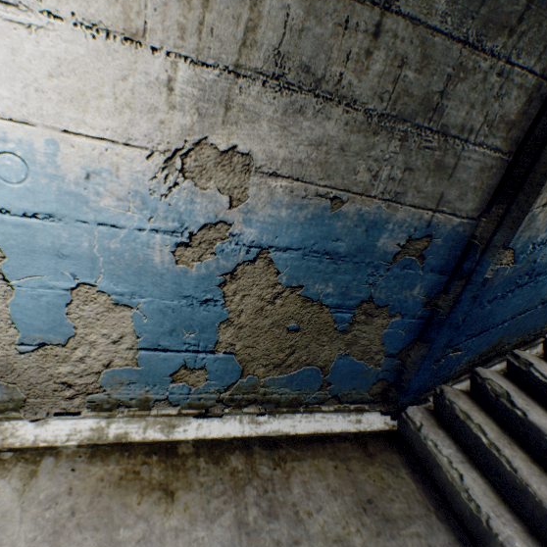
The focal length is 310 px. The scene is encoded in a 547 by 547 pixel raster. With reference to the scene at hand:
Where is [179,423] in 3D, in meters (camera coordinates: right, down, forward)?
(-0.56, 0.90, 1.85)

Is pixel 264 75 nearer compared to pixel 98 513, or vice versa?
pixel 264 75

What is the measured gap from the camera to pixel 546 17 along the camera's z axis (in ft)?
4.37

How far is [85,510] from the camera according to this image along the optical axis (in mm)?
1433

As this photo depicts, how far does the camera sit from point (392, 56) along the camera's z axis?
1.28 meters

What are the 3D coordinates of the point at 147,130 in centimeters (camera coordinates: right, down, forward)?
(-48, -54, 118)

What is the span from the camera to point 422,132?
4.83 ft

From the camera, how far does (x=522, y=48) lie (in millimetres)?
1385

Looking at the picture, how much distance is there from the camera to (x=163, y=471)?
66.2 inches

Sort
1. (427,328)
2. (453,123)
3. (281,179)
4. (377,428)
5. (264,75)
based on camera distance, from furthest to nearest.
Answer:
(377,428) → (427,328) → (453,123) → (281,179) → (264,75)

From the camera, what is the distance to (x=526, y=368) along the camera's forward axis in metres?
2.30

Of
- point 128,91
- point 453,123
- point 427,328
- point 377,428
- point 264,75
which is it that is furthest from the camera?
point 377,428

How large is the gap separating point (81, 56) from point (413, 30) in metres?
1.23

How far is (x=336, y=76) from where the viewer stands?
1270 mm

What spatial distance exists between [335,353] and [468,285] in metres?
0.88

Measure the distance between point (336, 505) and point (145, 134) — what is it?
2098 mm

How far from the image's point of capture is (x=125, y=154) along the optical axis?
1.20 meters

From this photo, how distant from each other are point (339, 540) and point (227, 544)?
578 mm

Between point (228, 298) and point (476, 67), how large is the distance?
151cm

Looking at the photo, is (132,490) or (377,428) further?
(377,428)

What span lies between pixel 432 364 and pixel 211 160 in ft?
6.46

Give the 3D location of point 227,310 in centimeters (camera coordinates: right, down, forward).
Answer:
(-24, 19, 163)
